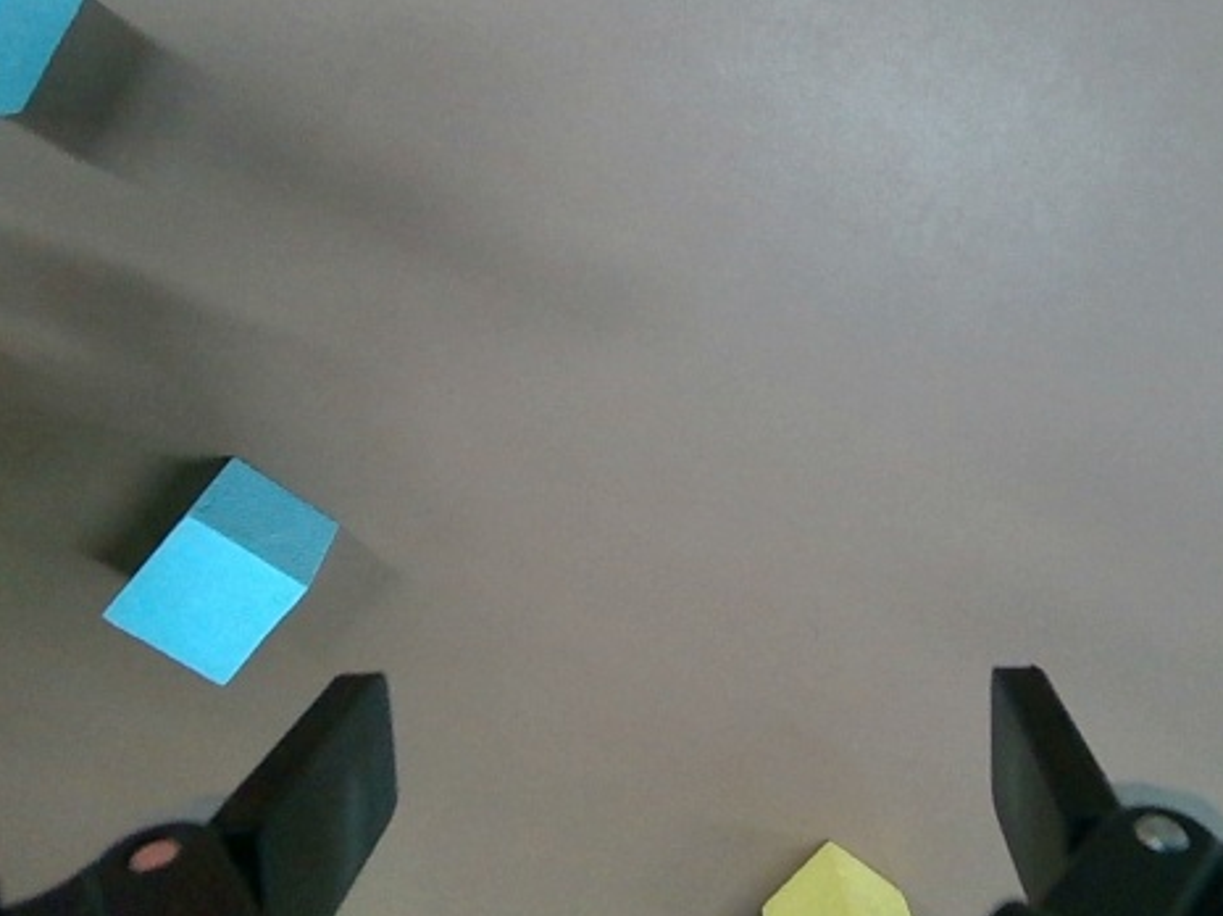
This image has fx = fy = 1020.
Counting objects from the left edge of the photo, would the light-blue cube at column 238, row 561 be counted before the yellow block at column 835, row 901? Yes
In a left-to-right mirrored copy of this picture, which half holds the light-blue cube at column 238, row 561: right or left? Right
